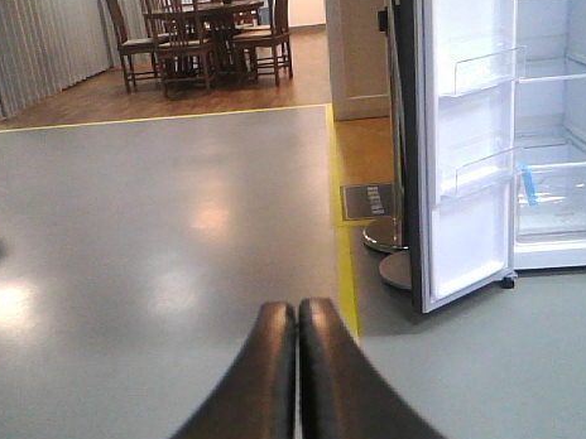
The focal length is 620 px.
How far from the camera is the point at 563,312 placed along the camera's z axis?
70.87 inches

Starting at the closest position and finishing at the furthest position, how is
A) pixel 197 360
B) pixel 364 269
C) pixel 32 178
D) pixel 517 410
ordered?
pixel 517 410
pixel 197 360
pixel 364 269
pixel 32 178

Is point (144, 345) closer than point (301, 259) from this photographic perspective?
Yes

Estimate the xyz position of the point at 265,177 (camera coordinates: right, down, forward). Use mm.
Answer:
(-142, -219, 3234)

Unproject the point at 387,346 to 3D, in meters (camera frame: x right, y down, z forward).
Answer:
(0.257, 0.348, 1.737)

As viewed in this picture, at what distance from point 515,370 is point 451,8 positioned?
91.3 centimetres

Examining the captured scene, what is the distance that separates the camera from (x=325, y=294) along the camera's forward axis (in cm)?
204.0

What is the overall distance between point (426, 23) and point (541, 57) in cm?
92.7

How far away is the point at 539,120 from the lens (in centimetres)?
228.3

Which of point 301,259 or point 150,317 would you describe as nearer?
point 150,317

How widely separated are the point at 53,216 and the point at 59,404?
1561 mm

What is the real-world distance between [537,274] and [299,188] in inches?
51.25

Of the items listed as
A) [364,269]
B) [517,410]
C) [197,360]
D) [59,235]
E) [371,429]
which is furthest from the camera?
[59,235]

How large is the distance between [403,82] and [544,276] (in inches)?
33.15

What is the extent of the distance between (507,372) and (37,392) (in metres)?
1.23

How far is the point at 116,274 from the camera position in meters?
2.36

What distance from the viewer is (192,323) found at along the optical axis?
6.454 feet

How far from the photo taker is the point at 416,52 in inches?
59.24

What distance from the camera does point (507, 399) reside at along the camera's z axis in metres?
1.50

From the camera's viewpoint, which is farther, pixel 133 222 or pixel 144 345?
pixel 133 222

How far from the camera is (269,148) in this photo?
12.298ft

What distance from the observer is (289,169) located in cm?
330.6

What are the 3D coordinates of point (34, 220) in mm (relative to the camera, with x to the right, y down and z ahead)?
(-1234, 2, 3011)
